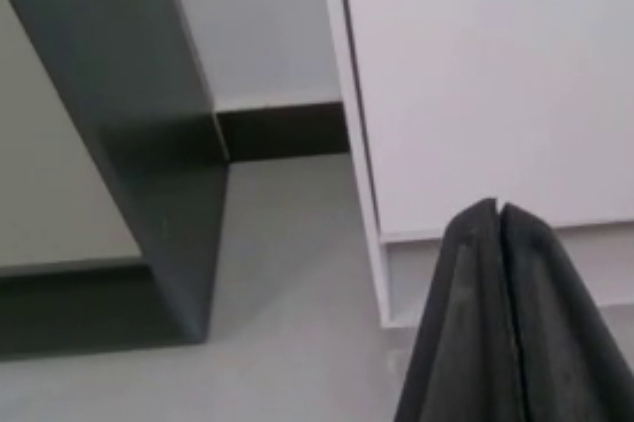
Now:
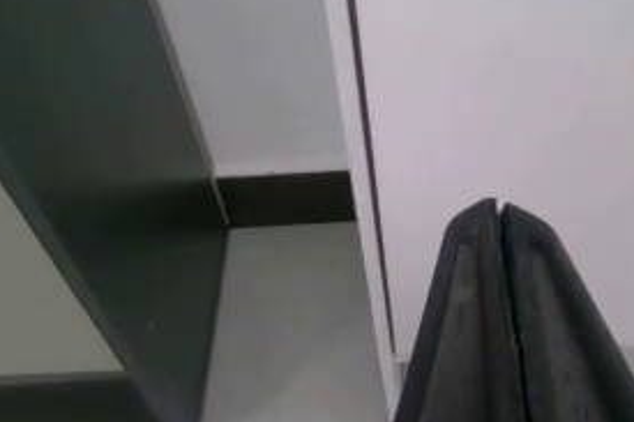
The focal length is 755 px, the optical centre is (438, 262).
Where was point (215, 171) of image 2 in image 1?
[215, 106]
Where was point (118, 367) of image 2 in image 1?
[138, 256]
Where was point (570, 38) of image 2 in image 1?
out of view
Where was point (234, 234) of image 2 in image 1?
[233, 168]
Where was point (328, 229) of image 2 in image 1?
[321, 162]
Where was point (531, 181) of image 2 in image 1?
[485, 54]
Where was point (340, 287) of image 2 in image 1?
[332, 209]
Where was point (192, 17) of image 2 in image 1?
out of view
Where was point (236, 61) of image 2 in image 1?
out of view
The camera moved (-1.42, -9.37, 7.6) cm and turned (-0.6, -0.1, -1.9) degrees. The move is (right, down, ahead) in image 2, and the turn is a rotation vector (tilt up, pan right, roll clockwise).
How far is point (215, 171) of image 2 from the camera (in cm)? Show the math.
Match in image 1: (215, 106)
Lens distortion: small
Without the rotation = (215, 106) rotated by (0.6, 0.1, 1.9) degrees = (221, 91)
Disparity in y = 91 − 171 = -80 px
Pixels from centre = 91 − 262 = -171 px
Depth = (focal length × move down − pixels from centre × move ahead) / disparity = (755 × (-9.37) − (-171) × 7.6) / (-80) = (-7074.35 − (-1299.6)) / (-80) = -5774.75 / (-80) = 72.2 cm
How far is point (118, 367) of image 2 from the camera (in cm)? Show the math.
Match in image 1: (138, 256)
Lens distortion: small
Without the rotation = (138, 256) rotated by (0.6, 0.1, 1.9) degrees = (140, 238)
Disparity in y = 238 − 367 = -129 px
Pixels from centre = 238 − 262 = -24 px
Depth = (focal length × move down − pixels from centre × move ahead) / disparity = (755 × (-9.37) − (-24) × 7.6) / (-129) = (-7074.35 − (-182.4)) / (-129) = -6891.95 / (-129) = 53.4 cm
